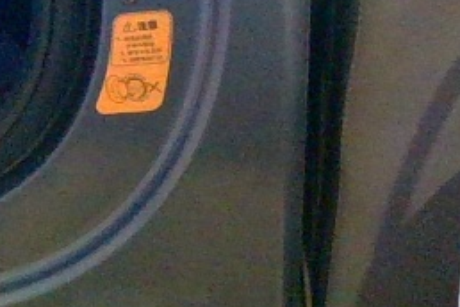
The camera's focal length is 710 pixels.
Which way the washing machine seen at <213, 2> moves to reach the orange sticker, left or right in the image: left.
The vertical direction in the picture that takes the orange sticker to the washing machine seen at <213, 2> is up.
